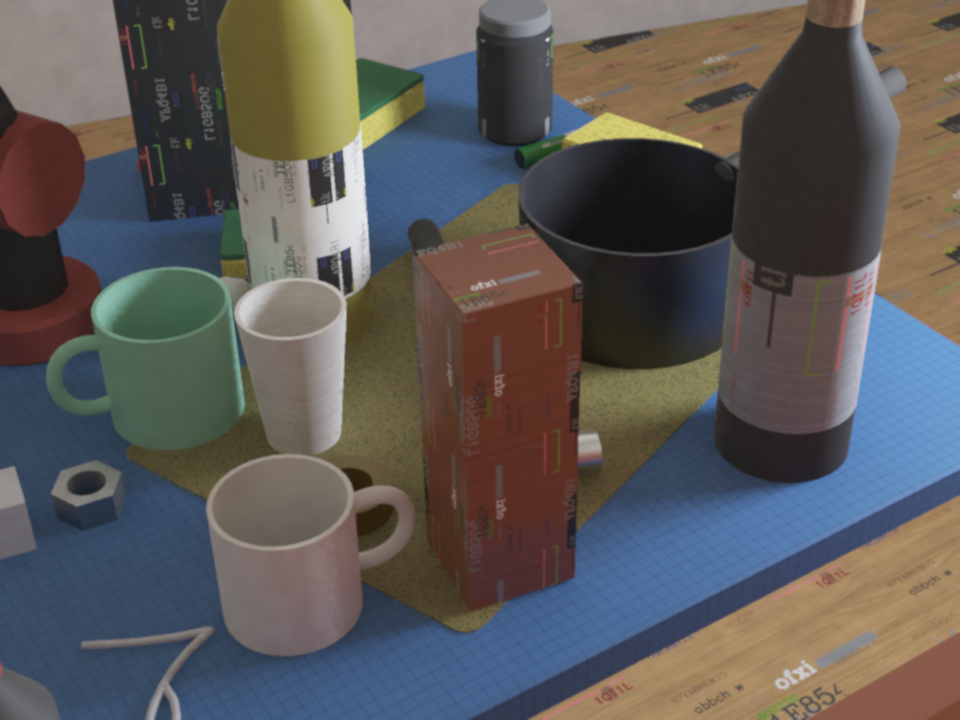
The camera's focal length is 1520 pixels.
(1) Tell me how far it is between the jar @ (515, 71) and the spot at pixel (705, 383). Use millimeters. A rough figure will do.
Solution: Estimated: 379 millimetres.
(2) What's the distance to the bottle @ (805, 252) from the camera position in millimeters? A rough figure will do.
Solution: Around 864 millimetres.
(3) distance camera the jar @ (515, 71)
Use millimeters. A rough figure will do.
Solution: I'd estimate 1292 millimetres.
